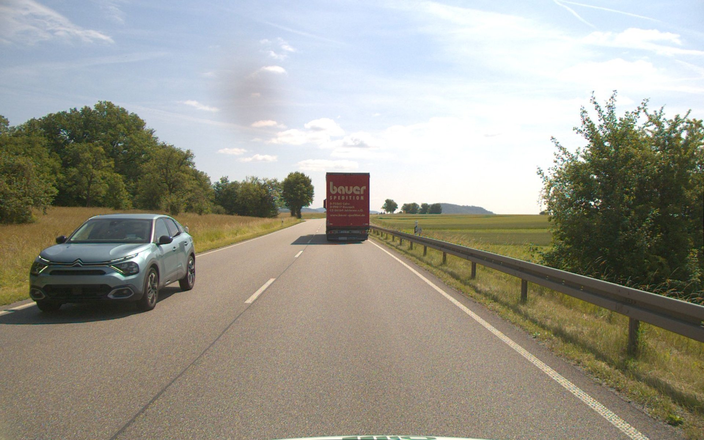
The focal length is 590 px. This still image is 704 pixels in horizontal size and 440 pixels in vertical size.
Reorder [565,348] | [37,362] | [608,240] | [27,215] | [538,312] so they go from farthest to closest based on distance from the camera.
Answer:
[27,215]
[608,240]
[538,312]
[565,348]
[37,362]

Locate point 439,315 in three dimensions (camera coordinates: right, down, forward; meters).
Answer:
(1.31, 1.50, 9.44)

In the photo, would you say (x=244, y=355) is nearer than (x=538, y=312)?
Yes

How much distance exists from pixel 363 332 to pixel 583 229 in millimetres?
10501

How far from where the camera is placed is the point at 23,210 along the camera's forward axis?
4566 centimetres

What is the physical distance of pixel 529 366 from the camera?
20.3ft

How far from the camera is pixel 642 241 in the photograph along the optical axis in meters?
13.8

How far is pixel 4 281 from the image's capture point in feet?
44.7

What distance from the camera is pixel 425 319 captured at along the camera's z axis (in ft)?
29.2

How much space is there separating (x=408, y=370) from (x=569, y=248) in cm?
1047

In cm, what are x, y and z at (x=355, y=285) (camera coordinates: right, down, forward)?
(-5, 149, 1339)

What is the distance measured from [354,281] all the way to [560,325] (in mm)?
6728

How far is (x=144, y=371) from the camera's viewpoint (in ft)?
19.4

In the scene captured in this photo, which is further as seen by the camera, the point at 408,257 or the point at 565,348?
the point at 408,257

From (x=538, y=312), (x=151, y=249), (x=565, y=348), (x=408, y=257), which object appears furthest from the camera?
(x=408, y=257)

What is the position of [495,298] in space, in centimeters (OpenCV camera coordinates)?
(259, 147, 1115)

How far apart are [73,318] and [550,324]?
278 inches

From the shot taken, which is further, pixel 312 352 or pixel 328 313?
pixel 328 313

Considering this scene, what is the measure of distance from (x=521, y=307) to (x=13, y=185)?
146 ft

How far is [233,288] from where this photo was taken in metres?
12.6

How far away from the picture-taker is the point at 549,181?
53.2ft

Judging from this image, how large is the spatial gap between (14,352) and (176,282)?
4343 mm

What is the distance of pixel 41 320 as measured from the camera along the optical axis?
8908 millimetres
